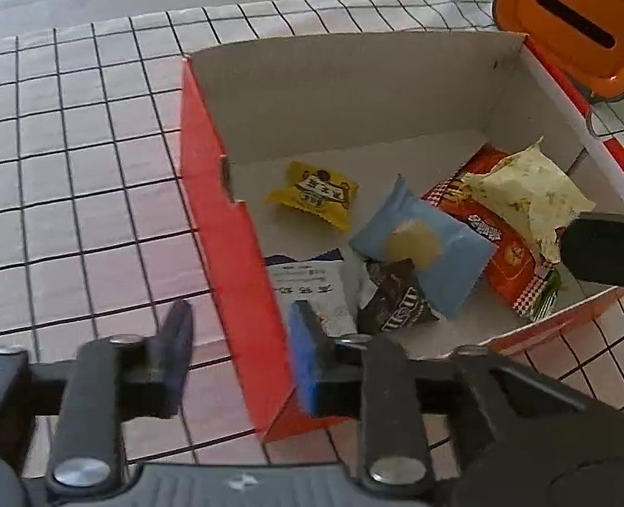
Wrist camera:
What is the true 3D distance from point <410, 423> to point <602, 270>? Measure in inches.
~3.8 inches.
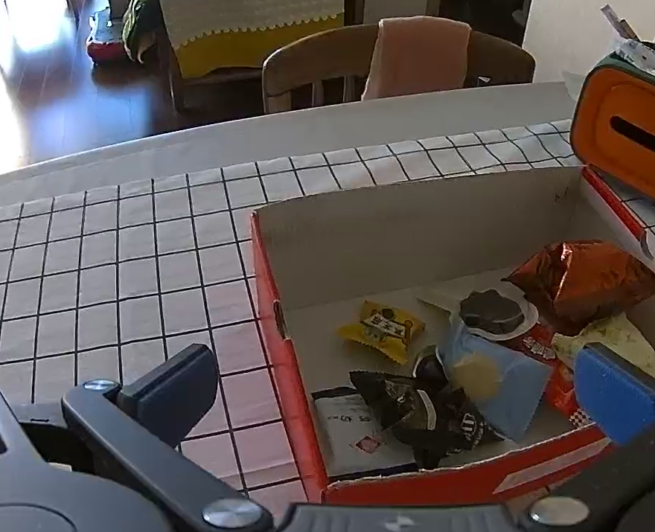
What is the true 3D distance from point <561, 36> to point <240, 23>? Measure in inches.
~45.5 inches.
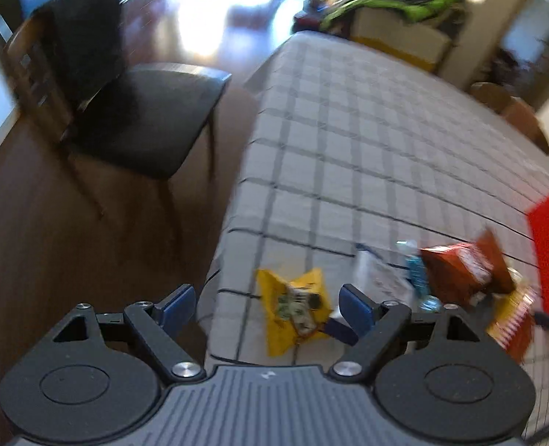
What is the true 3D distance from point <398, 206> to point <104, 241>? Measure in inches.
~39.2 inches.
